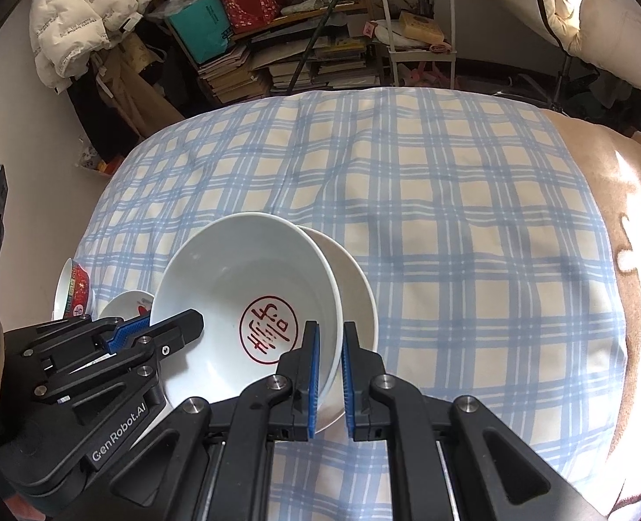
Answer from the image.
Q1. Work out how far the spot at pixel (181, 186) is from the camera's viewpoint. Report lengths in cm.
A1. ~32.8cm

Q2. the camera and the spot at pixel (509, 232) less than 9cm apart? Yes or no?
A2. no

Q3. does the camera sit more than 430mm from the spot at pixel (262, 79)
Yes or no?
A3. yes

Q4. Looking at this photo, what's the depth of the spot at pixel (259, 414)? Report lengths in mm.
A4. ~64mm

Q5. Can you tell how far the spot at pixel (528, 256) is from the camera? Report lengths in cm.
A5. ~17.2cm

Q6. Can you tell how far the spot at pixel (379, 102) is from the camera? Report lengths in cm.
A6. ~29.5cm

